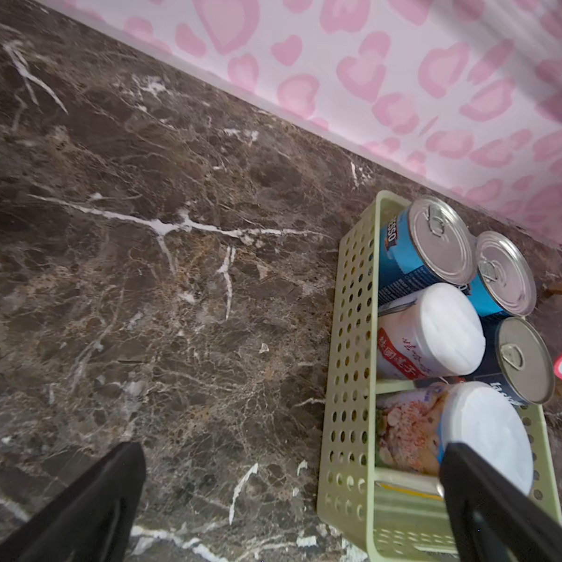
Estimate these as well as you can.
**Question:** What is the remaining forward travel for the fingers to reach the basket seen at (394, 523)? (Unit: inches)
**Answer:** 4.1 in.

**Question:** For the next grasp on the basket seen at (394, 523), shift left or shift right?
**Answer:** Confirmed: right.

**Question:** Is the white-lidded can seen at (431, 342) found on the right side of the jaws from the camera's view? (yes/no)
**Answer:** yes

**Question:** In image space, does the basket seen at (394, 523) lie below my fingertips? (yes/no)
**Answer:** Yes.

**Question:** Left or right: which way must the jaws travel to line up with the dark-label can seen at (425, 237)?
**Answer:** Right.

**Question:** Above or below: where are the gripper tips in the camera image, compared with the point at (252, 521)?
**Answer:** In the camera image, the gripper tips are above the point at (252, 521).

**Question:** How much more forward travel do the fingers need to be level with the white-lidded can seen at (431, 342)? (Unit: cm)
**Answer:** 12.2 cm ahead.

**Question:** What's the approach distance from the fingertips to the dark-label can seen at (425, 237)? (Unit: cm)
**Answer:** Still 20.3 cm.

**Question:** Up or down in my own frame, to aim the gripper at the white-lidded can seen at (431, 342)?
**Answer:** The gripper should go down.

